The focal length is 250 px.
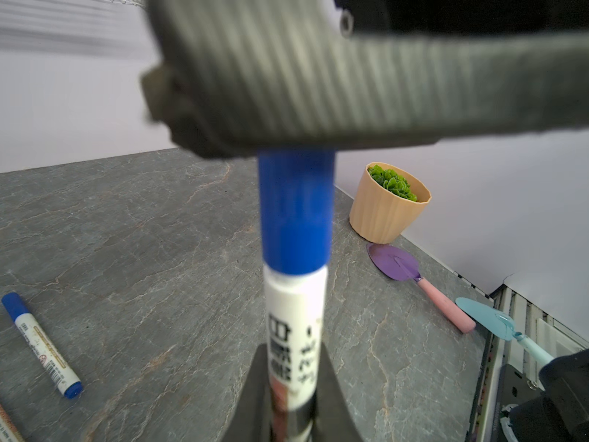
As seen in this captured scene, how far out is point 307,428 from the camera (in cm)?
6.3

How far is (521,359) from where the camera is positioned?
42.0 cm

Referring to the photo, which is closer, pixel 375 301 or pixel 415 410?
pixel 415 410

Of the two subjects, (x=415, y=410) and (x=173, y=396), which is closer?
(x=173, y=396)

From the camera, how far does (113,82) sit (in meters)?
0.448

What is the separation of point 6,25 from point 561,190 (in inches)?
36.21

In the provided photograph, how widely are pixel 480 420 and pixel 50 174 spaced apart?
0.733m

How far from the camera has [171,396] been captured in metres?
0.251

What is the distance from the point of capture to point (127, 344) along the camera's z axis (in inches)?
10.70

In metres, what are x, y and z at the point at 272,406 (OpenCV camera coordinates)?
(-0.006, 0.046, 0.067)

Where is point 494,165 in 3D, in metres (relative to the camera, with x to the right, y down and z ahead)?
(0.392, -0.102, 0.502)

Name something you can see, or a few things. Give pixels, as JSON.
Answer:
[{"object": "pen", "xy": [294, 314]}, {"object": "blue cap", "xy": [296, 207]}]

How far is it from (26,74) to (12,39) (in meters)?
0.042

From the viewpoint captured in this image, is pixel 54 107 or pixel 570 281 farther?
pixel 570 281

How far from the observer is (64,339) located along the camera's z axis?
25.7cm

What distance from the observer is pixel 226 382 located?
274 millimetres

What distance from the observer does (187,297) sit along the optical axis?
0.331m

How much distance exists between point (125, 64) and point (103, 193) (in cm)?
23.3
